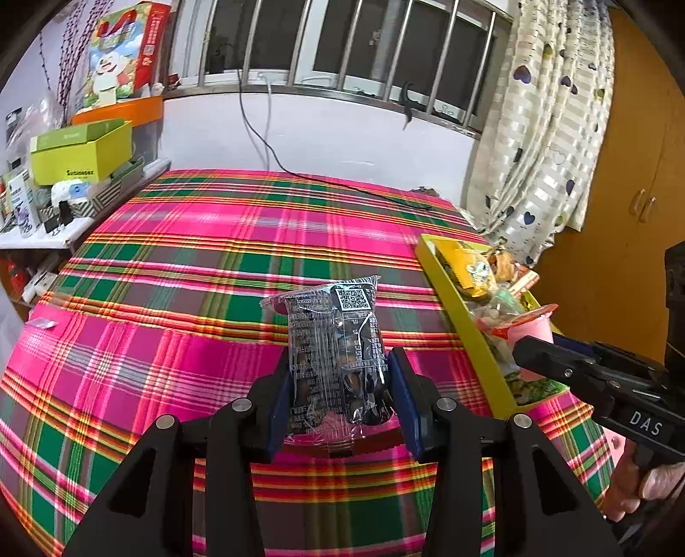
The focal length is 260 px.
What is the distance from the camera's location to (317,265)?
327 millimetres

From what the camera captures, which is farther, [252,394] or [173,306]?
[173,306]

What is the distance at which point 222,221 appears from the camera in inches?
14.56

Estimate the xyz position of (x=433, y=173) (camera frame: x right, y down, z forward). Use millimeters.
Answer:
(309, -379, 777)

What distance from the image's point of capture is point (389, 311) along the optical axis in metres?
0.29

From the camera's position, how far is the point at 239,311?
0.817ft

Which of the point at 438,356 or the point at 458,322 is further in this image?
the point at 458,322

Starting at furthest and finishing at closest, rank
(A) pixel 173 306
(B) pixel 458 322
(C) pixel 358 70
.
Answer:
(C) pixel 358 70, (B) pixel 458 322, (A) pixel 173 306

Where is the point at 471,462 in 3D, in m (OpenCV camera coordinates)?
(0.034, 0.046, 0.051)

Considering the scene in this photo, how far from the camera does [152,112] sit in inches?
18.54

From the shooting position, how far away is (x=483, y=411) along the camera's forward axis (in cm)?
20.7

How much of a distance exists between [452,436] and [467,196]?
95.2cm

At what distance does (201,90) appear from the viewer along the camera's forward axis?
0.54 meters

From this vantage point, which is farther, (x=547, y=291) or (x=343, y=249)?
(x=547, y=291)

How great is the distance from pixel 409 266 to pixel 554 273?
904mm

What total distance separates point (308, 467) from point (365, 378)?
0.11 m

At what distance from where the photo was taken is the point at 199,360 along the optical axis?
198 millimetres

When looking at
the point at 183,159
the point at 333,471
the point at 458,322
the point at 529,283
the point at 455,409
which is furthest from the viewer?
the point at 183,159

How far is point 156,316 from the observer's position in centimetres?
21.8

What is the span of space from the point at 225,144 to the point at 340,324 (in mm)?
786

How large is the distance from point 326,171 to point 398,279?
55.3cm

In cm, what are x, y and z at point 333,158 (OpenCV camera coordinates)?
(-2.1, -38.9, 73.0)

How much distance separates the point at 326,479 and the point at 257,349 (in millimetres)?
124
